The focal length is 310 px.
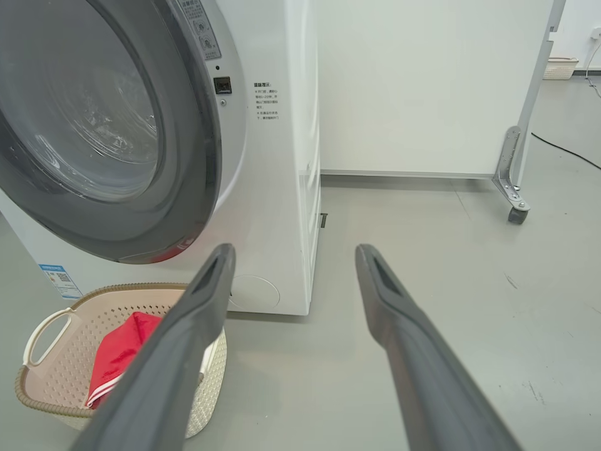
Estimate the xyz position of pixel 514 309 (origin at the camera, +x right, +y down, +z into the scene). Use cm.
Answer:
(43.4, 16.9, 64.2)

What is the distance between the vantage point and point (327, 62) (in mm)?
855

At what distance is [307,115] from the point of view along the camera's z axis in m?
0.469

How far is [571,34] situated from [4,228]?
381.1 centimetres

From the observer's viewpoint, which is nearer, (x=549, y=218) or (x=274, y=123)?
(x=274, y=123)

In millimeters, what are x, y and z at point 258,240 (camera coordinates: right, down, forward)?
(-68, 24, 498)

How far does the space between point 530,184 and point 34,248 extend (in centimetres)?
141.6

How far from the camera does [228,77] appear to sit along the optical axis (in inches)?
14.62

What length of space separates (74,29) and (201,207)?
0.290 meters

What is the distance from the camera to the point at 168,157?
35.5cm

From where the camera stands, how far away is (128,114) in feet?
1.428

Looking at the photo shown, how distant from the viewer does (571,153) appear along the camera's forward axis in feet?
4.162

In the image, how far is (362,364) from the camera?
54.9 centimetres

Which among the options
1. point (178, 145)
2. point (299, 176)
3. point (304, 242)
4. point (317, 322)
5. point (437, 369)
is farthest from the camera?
point (317, 322)

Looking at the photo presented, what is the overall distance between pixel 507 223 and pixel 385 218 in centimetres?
33.0

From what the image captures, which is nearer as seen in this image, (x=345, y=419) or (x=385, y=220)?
(x=345, y=419)

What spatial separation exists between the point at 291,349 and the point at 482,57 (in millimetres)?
844

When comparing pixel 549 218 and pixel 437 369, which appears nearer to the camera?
pixel 437 369

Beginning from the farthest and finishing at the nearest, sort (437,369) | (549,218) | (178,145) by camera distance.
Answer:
(549,218) > (178,145) > (437,369)

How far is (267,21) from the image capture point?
321mm

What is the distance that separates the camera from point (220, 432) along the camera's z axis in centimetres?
45.6

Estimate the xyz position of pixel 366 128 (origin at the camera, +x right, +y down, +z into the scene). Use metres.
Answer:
(0.200, -0.295, 0.954)

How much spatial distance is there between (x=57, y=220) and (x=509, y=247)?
0.981 meters
